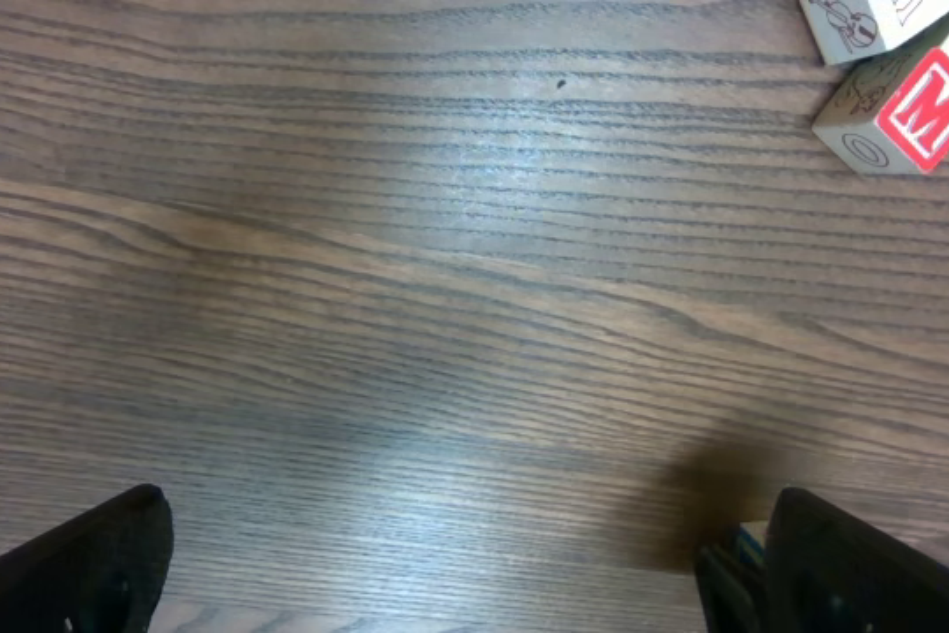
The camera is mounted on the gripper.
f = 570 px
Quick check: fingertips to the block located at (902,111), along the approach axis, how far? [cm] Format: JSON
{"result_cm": 12.8}
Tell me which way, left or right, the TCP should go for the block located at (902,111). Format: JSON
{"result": "right"}
